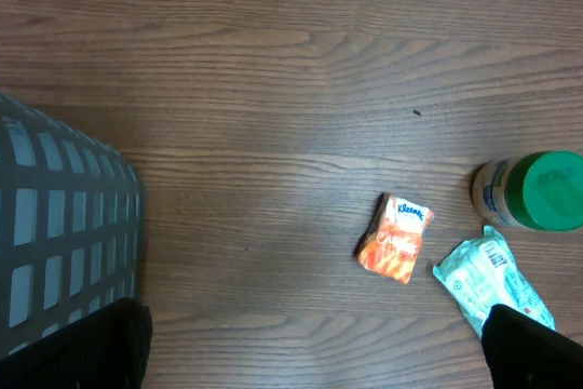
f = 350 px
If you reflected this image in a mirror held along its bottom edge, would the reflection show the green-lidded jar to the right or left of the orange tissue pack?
Right.
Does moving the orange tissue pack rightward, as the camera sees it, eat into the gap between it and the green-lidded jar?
Yes.
